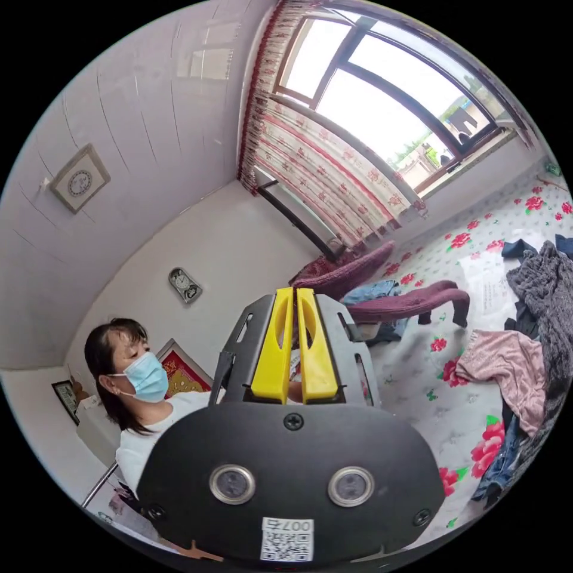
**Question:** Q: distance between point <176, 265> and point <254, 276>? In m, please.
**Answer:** Around 1.236 meters, point to point.

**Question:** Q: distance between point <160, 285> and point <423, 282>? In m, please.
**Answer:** Around 3.135 meters, point to point.

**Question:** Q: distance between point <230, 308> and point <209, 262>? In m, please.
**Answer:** Around 0.749 meters, point to point.

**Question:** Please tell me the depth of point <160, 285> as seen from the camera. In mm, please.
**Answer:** Somewhere near 2136 millimeters.

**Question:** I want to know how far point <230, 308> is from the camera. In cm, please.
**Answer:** Depth: 232.6 centimeters.

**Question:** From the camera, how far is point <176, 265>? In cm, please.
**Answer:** Point <176, 265> sits about 221.3 centimeters away.

